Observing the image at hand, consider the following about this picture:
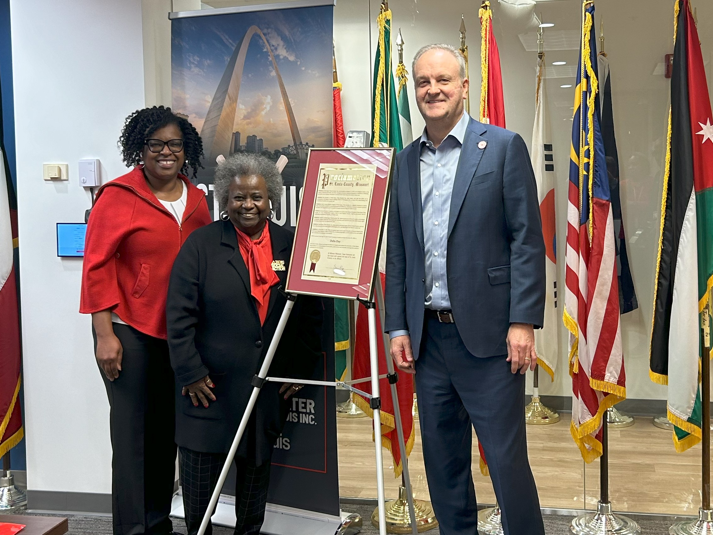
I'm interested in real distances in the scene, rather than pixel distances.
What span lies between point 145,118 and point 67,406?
1.43 meters

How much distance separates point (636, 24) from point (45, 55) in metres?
2.57

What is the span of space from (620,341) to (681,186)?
0.65 metres

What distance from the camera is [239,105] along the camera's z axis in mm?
2862

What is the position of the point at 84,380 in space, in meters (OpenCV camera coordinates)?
(-1.25, 0.52, 3.03)

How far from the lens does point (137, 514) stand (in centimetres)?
252

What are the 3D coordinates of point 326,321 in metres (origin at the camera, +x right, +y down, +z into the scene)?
(-0.13, 0.23, 2.78)

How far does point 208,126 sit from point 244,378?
3.85 feet

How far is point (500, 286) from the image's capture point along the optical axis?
199cm

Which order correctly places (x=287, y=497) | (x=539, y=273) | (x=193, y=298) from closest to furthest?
(x=539, y=273), (x=193, y=298), (x=287, y=497)

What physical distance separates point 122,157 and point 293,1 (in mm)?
1015

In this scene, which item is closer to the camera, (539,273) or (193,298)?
(539,273)

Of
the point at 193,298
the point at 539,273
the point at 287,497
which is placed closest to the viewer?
the point at 539,273

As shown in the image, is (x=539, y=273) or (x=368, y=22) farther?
(x=368, y=22)

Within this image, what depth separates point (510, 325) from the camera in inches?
77.8

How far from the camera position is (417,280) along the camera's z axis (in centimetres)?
209

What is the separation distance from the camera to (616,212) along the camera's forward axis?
2775mm

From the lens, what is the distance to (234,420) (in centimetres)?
240

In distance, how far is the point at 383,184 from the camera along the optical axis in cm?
215

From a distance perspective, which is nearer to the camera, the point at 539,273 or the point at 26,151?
the point at 539,273

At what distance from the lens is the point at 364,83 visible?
2.98 m

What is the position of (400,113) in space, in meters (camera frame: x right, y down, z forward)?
(0.20, -0.69, 2.96)

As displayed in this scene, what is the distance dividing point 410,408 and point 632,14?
1907 millimetres
